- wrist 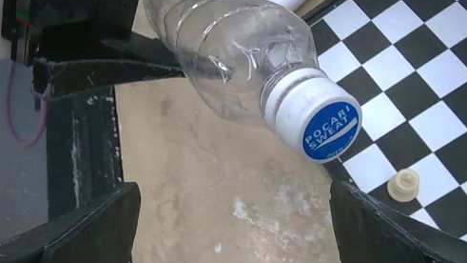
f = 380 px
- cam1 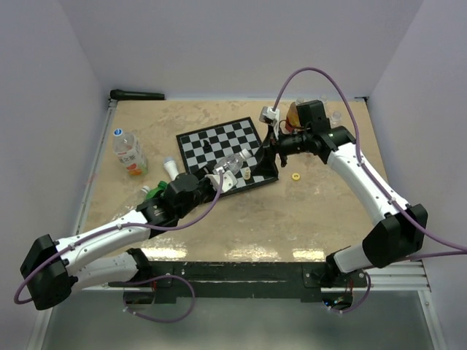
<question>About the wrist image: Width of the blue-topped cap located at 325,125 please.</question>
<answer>around 3.6 cm</answer>
